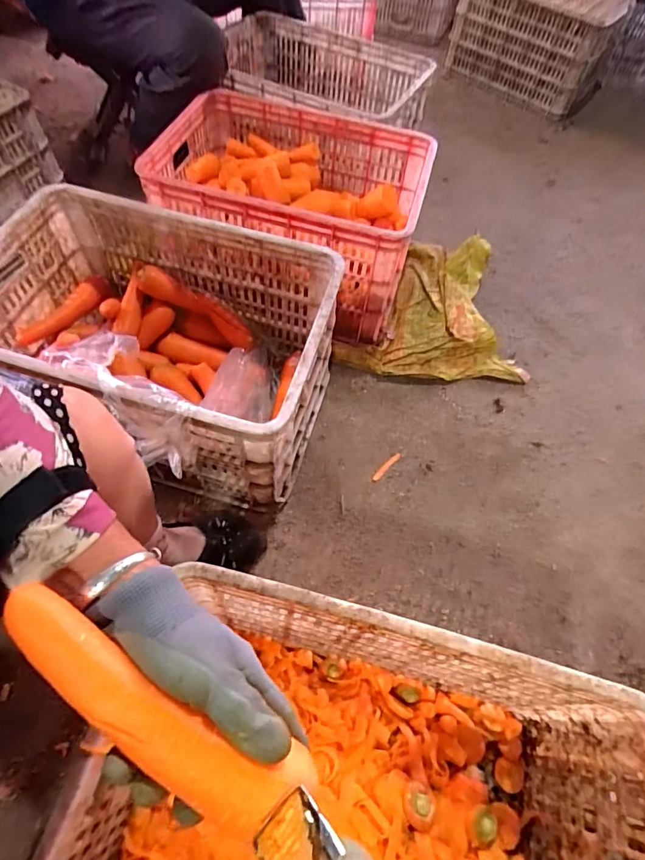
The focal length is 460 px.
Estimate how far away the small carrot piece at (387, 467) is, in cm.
85.8
